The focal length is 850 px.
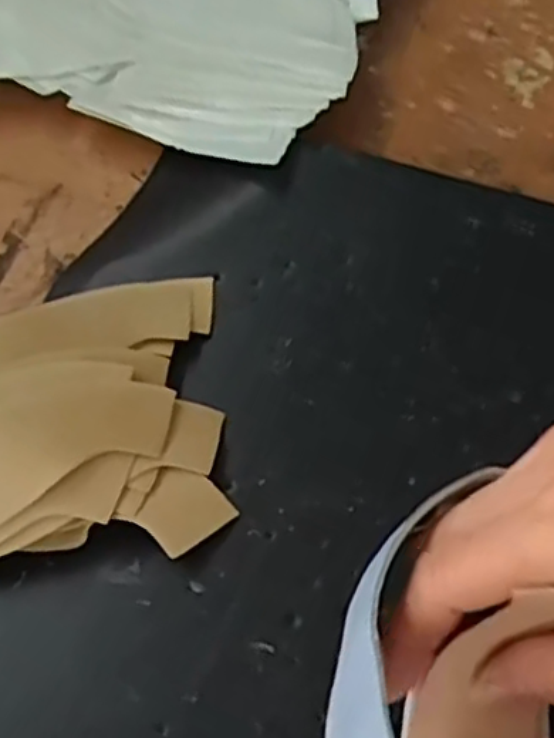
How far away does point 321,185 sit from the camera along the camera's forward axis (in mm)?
373

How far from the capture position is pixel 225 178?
383 mm

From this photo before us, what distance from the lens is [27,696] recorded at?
0.909ft

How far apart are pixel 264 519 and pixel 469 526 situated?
9.2 centimetres

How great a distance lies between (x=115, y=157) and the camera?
0.421m

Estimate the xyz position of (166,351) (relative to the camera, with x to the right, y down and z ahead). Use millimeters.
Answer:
(-42, -6, 328)

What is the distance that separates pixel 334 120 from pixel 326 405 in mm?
145

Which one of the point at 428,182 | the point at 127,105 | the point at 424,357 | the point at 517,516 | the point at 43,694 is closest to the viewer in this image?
the point at 517,516

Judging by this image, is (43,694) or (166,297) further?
(166,297)

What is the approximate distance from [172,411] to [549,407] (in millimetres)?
138

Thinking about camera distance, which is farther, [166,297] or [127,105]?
[127,105]

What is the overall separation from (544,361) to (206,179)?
17.1 centimetres

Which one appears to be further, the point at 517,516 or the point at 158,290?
the point at 158,290

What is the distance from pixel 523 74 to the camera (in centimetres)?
42.3

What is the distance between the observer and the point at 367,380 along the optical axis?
324 mm

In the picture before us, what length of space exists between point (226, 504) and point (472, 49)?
0.275 meters

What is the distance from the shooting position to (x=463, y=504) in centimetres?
23.5

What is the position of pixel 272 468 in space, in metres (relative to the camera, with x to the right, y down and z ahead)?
(-0.002, 0.036, 0.309)

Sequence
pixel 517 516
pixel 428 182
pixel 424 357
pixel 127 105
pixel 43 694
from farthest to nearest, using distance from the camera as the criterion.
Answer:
1. pixel 127 105
2. pixel 428 182
3. pixel 424 357
4. pixel 43 694
5. pixel 517 516

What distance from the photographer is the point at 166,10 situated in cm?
44.7

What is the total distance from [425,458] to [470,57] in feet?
0.758

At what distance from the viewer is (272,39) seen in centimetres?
42.0

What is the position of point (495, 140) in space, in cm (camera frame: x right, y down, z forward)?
(10.3, -10.8, 40.4)
